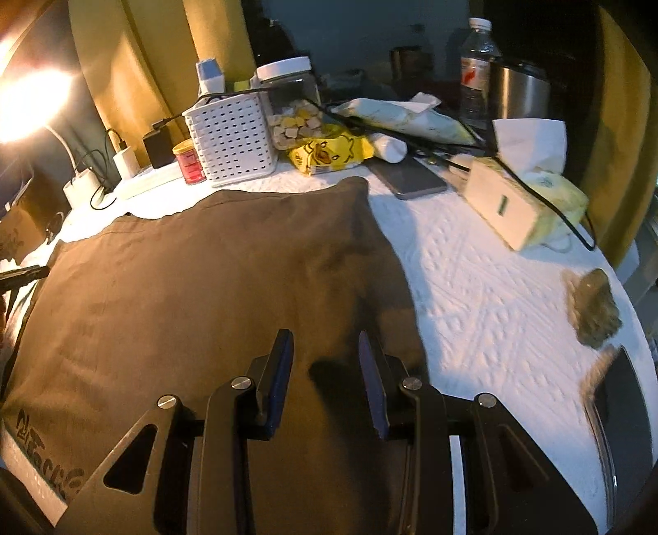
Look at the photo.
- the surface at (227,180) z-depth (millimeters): 301
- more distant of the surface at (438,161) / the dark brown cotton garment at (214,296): surface at (438,161)
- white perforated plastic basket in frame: yes
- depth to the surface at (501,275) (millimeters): 164
